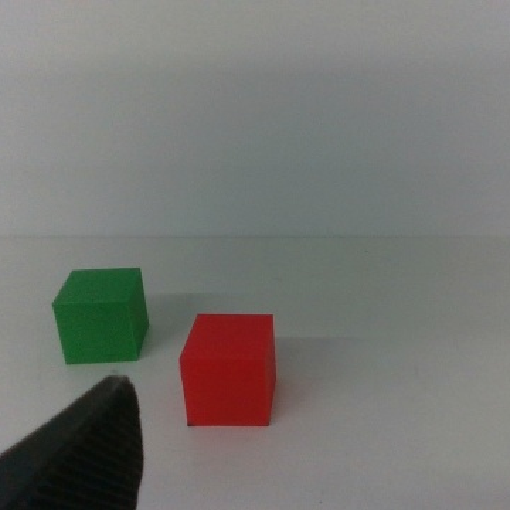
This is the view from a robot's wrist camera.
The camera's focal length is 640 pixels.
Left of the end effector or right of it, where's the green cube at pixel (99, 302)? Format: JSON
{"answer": "left"}
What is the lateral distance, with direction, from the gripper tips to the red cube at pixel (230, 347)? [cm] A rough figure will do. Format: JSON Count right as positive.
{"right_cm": -5}
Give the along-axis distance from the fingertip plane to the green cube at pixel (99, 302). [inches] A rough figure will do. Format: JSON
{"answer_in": 12}
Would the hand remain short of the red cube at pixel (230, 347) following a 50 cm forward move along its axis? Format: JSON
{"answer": false}
